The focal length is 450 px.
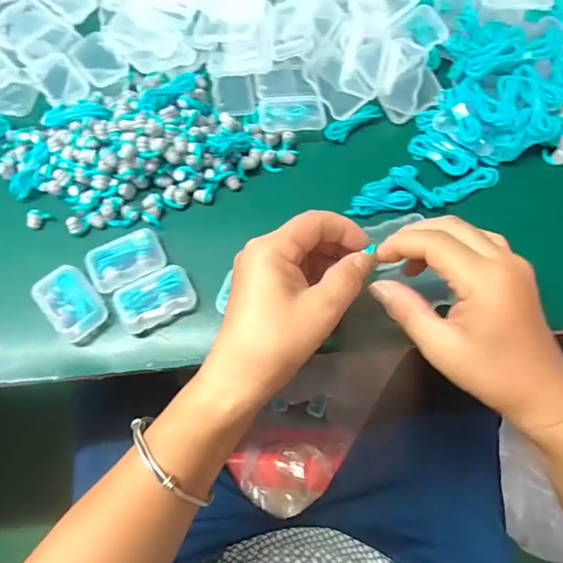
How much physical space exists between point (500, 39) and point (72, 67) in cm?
36.7

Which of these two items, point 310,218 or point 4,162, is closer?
point 310,218

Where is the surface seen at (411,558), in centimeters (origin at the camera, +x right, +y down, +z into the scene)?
(11.7, 25.0, 40.5)

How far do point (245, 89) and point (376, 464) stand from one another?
0.387m

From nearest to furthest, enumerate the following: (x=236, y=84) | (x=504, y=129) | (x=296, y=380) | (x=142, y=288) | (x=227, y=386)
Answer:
(x=227, y=386)
(x=142, y=288)
(x=504, y=129)
(x=236, y=84)
(x=296, y=380)

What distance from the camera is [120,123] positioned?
1.155 feet

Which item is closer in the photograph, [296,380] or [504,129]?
[504,129]

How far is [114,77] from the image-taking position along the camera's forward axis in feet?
1.300

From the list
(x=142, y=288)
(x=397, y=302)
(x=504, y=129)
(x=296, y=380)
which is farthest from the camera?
(x=296, y=380)

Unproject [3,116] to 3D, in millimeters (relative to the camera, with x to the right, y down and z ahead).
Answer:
(-242, -143, 391)

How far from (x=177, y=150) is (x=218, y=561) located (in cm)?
33.0

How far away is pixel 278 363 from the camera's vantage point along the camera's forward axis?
23.2 centimetres

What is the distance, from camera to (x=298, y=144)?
1.272 ft

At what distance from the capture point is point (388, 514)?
0.434 metres

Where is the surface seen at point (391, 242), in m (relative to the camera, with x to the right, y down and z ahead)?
(0.064, -0.023, 0.261)

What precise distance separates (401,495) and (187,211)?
33.9cm

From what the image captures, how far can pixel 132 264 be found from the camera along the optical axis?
1.111ft

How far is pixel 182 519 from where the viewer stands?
25.9cm

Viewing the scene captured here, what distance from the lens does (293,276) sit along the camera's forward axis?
243 mm

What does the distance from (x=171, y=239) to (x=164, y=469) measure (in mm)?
189

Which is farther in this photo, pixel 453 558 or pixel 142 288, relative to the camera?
pixel 453 558

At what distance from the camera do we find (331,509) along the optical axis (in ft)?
1.478

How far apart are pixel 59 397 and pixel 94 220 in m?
0.946
